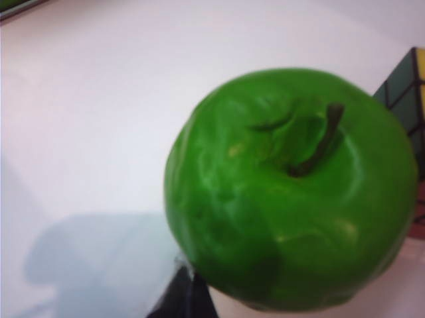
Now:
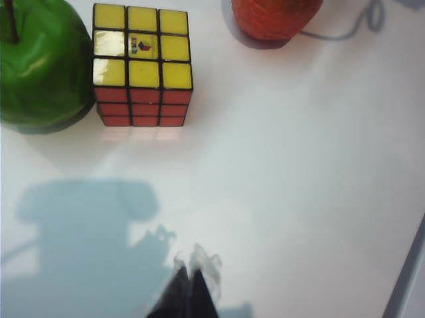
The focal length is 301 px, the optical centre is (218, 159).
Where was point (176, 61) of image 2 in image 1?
out of view
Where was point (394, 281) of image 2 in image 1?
out of view
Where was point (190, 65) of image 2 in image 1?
out of view
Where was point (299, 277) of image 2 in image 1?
out of view
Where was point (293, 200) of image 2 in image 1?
out of view
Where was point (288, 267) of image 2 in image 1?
out of view
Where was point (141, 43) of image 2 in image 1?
out of view
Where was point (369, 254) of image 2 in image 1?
out of view
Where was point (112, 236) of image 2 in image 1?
out of view
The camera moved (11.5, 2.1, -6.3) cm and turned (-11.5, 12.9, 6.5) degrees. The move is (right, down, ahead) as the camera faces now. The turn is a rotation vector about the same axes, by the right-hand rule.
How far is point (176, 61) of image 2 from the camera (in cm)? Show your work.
Same point in image 1: out of view, so can't triangulate
Estimated depth ~ 18.1 cm
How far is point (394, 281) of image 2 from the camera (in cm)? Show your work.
Same point in image 1: out of view, so can't triangulate
Estimated depth ~ 23.8 cm
